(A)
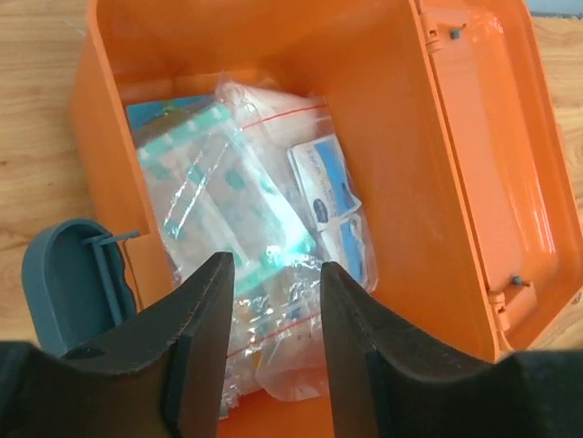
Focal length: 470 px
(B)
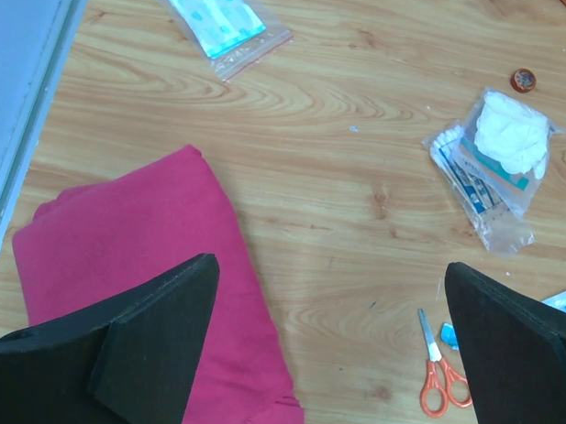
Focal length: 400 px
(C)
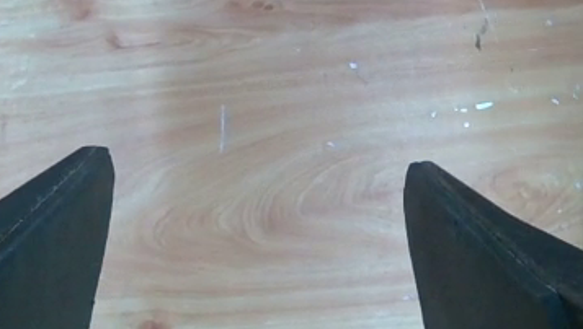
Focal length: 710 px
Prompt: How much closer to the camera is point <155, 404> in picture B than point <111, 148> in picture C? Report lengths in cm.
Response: 23.0 centimeters.

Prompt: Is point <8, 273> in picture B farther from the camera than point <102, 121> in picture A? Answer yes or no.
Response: Yes.

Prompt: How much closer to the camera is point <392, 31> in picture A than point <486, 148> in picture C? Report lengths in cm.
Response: 12.3 centimeters.

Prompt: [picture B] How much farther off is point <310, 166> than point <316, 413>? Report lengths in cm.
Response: 5.3 centimeters.

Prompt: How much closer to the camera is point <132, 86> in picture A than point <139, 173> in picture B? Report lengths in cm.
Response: 5.3 centimeters.

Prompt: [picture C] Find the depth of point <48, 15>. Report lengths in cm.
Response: 32.0 centimeters.

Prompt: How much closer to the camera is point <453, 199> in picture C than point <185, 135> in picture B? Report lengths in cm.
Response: 27.4 centimeters.

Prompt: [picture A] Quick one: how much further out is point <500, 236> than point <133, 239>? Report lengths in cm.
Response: 16.5 centimeters.

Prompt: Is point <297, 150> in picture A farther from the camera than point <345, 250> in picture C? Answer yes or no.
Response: No.

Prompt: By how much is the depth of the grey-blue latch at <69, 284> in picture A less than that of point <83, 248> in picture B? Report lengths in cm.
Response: 17.1 centimeters.

